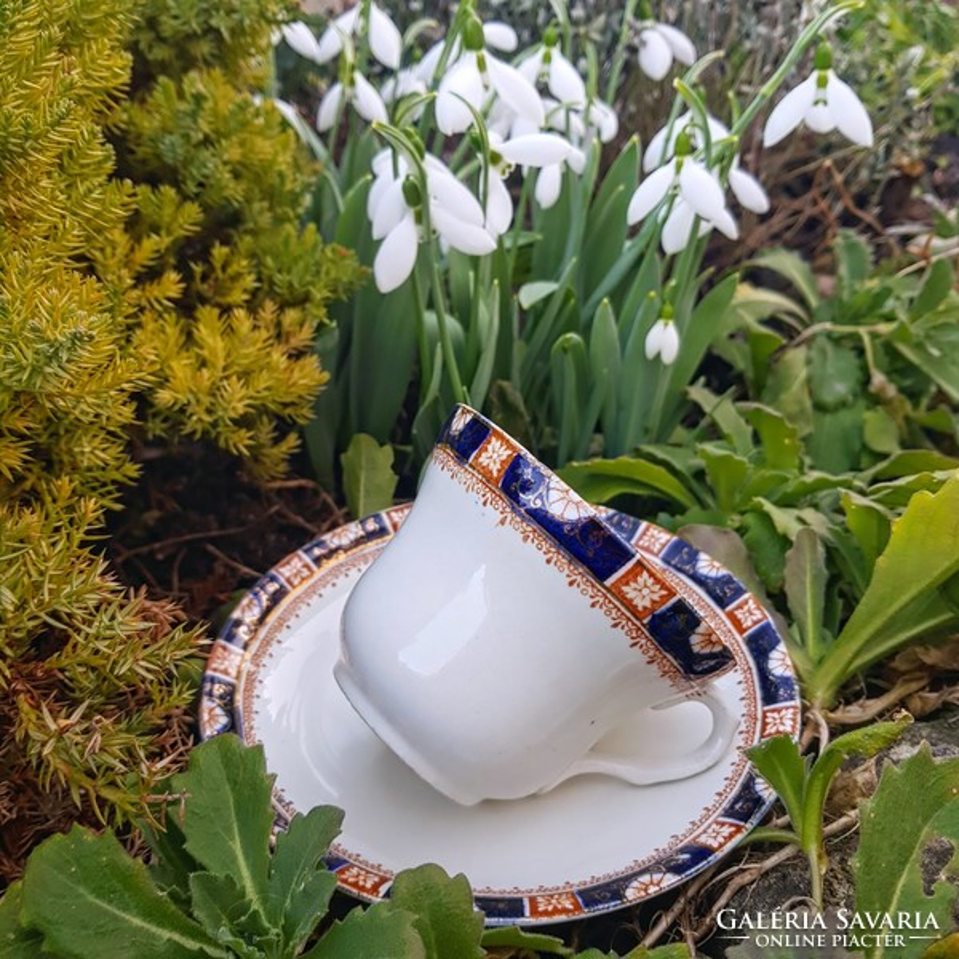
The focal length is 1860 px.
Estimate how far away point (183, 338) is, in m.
0.495
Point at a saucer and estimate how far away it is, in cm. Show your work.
Location: (497, 836)
Edge pixels: (200, 707), (771, 793)
Size in the image = sqrt((771 - 200)**2 + (793 - 707)**2) = 577 px
Physical size ~ 13.9 cm
Distance from the camera = focal length * physical size / size in the image = 1860 * 13.9 / 577 = 44.8 cm
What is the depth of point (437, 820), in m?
0.442
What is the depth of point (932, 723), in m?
0.490
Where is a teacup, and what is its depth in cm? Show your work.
Location: (520, 630)
Edge pixels: (398, 534), (692, 774)
Size in the image = sqrt((692 - 398)**2 + (774 - 534)**2) = 380 px
Physical size ~ 8.6 cm
Distance from the camera = focal length * physical size / size in the image = 1860 * 8.6 / 380 = 42.1 cm
